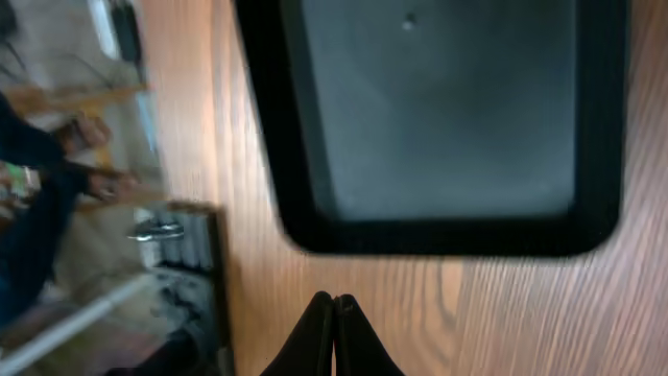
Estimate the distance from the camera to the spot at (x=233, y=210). Its depth is about 296 millimeters.
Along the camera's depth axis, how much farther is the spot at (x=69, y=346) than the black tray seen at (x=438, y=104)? That's about 1181 millimeters.
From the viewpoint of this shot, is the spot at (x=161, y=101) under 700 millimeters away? yes
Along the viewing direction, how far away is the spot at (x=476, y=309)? Depth: 240 millimeters.
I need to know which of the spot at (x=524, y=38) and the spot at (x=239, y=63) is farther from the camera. The spot at (x=239, y=63) is the farther one.
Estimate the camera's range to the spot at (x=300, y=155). 252 millimeters, roughly.
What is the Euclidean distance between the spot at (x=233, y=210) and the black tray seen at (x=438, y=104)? Just about 189 millimeters.
